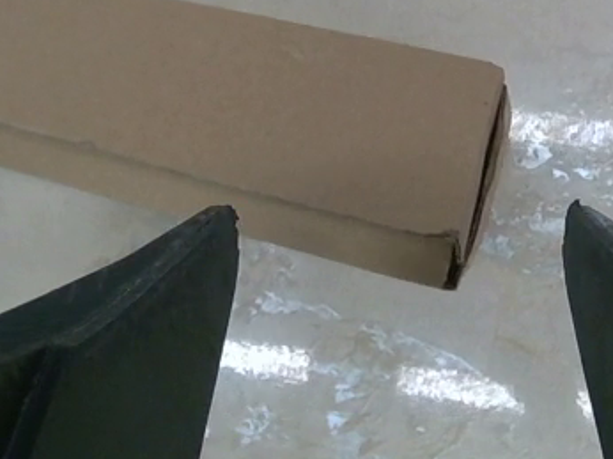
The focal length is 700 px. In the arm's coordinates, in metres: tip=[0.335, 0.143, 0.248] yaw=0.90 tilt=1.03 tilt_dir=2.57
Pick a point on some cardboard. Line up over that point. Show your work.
Cardboard: pixel (351, 147)
Going straight down, the gripper lands at: (412, 222)
Gap right in the picture ≈ -0.017 m
Gap up in the picture ≈ 0.020 m
Picture right, in the arm's axes = (cos(yaw), sin(yaw)) = (cos(0.90), sin(0.90)) = (0.622, 0.783)
Picture up, in the arm's axes = (-sin(yaw), cos(yaw)) = (-0.783, 0.622)
Move = gap right × picture right + gap up × picture up = -0.017 × (0.622, 0.783) + 0.020 × (-0.783, 0.622) = (-0.026, -0.001) m
New position = tip + move = (0.335, 0.143) + (-0.026, -0.001) = (0.309, 0.142) m
Distance to move = √((-0.026)² + (-0.001)²) = 0.026 m
Lined up before moving (within 0.02 m)? 0.026 ≥ 0.02, so no
